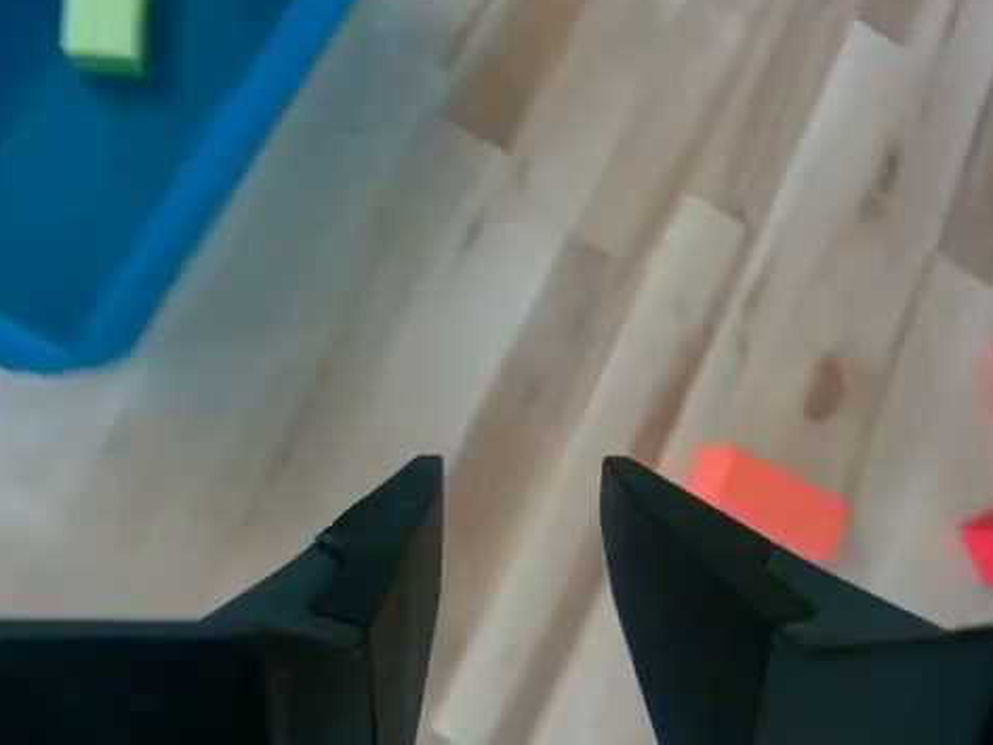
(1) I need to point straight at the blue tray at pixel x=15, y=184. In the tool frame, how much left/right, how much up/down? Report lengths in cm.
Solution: Left by 20.7 cm and up by 3.3 cm.
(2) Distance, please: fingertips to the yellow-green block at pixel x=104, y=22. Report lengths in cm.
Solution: 29.7 cm.
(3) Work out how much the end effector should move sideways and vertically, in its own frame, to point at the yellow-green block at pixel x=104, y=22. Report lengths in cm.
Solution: Left by 16.8 cm and up by 9.8 cm.
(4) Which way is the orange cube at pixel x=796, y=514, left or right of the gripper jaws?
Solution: Right.
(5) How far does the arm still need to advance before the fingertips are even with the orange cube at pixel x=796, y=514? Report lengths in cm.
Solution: 16.4 cm.
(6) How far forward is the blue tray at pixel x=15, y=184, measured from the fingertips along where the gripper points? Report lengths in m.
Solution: 0.204 m.
